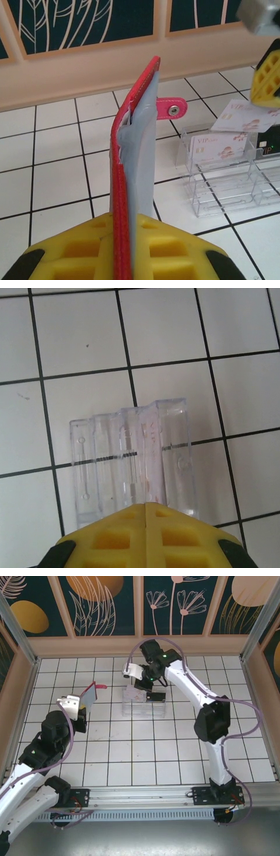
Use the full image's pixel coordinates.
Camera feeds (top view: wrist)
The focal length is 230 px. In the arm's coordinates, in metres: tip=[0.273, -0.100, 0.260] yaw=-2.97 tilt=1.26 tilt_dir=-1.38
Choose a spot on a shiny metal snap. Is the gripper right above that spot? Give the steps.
Shiny metal snap: pixel (172, 108)
Where the gripper would land: (123, 225)
Error right in the picture ≈ 0.037 m
Error up in the picture ≈ 0.095 m
Picture right, in the arm's axes = (cos(yaw), sin(yaw)) = (cos(-2.97), sin(-2.97)) = (-0.985, -0.171)
Picture up, in the arm's axes = (-sin(yaw), cos(yaw)) = (0.171, -0.985)
Move = error right · picture right + error up · picture up = 0.037 · (-0.985, -0.171) + 0.095 · (0.171, -0.985) = (-0.020, -0.100) m
New position = tip + move = (0.273, -0.100) + (-0.020, -0.100) = (0.253, -0.200) m
Length of the move = √((-0.020)² + (-0.100)²) = 0.102 m
Lined up (within 0.02 m)? 0.102 ≥ 0.02, so no
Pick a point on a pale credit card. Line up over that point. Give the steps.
Pale credit card: pixel (243, 120)
Where the gripper would land: (123, 225)
Error right in the picture ≈ 0.154 m
Error up in the picture ≈ 0.190 m
Picture right, in the arm's axes = (cos(yaw), sin(yaw)) = (cos(-2.97), sin(-2.97)) = (-0.985, -0.171)
Picture up, in the arm's axes = (-sin(yaw), cos(yaw)) = (0.171, -0.985)
Move = error right · picture right + error up · picture up = 0.154 · (-0.985, -0.171) + 0.190 · (0.171, -0.985) = (-0.119, -0.213) m
New position = tip + move = (0.273, -0.100) + (-0.119, -0.213) = (0.154, -0.313) m
Length of the move = √((-0.119)² + (-0.213)²) = 0.244 m
Lined up already (within 0.02 m)? 0.244 ≥ 0.02, so no
